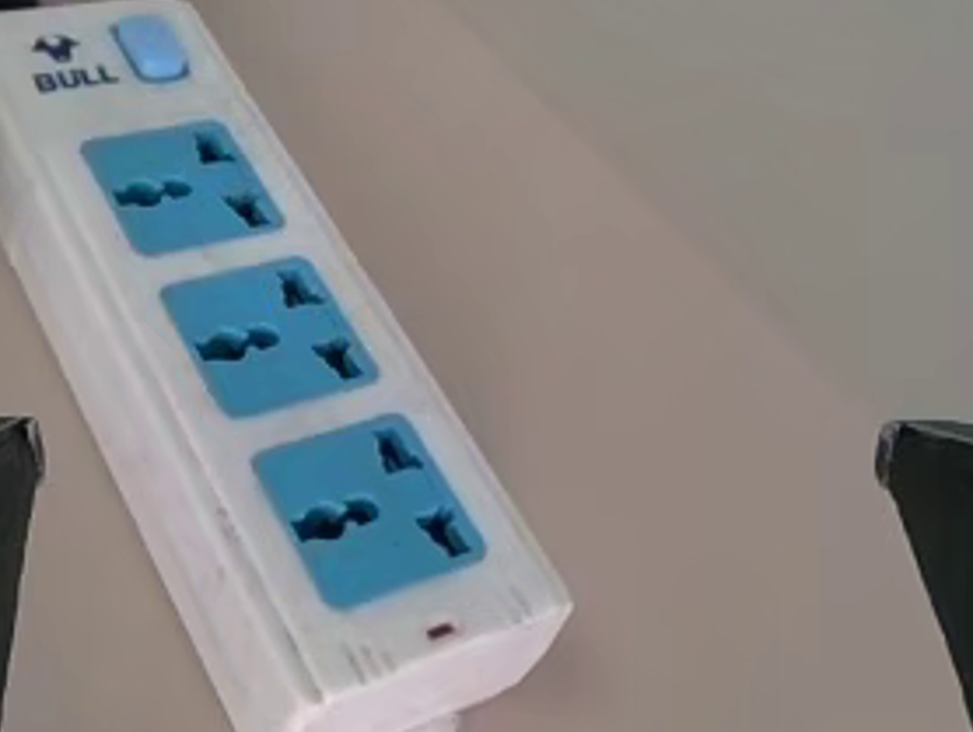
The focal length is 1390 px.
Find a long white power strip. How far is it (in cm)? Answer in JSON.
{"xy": [358, 583], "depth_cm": 24.1}
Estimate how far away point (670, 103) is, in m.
0.418
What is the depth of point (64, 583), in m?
0.260
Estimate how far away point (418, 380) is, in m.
0.274
